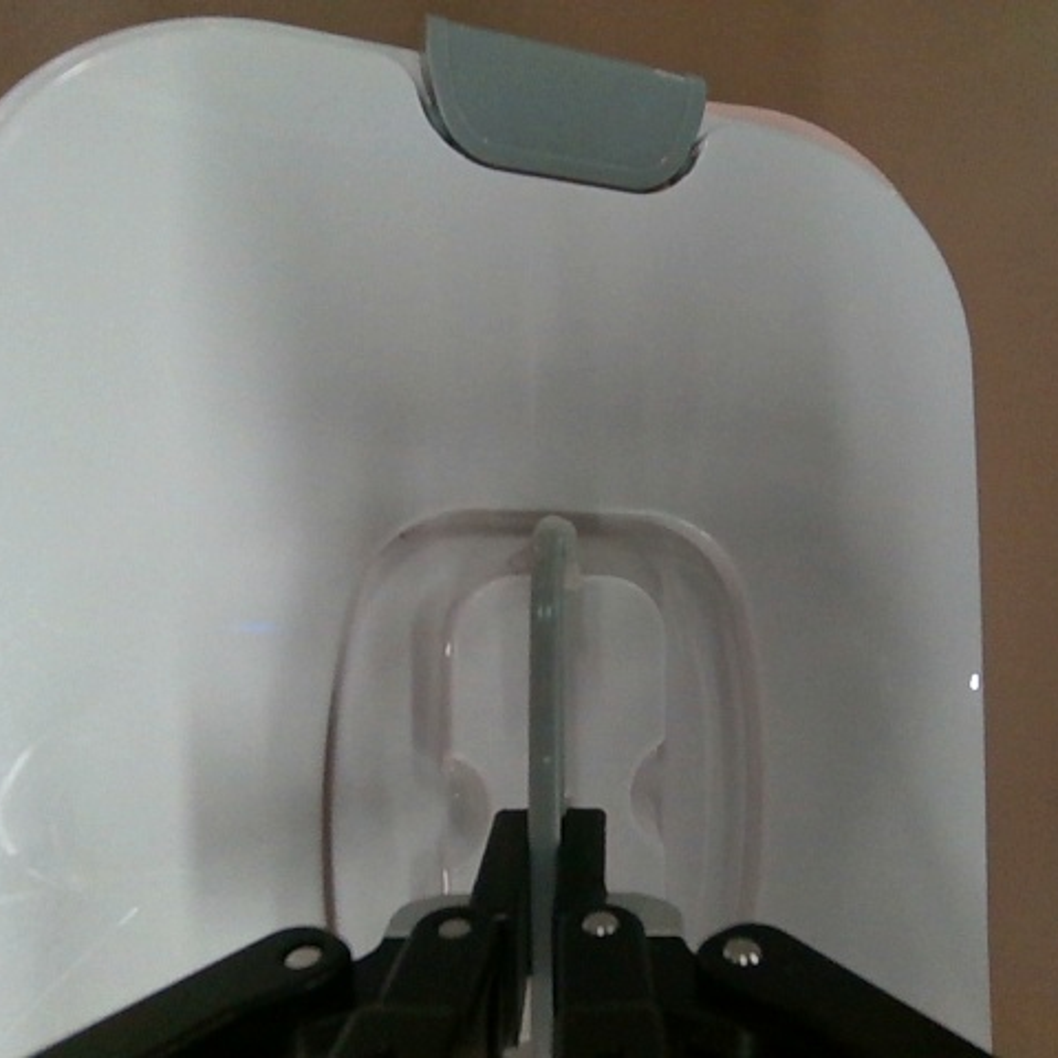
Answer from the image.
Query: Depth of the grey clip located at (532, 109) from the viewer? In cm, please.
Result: 19.9
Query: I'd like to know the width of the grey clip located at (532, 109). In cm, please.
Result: 3.0
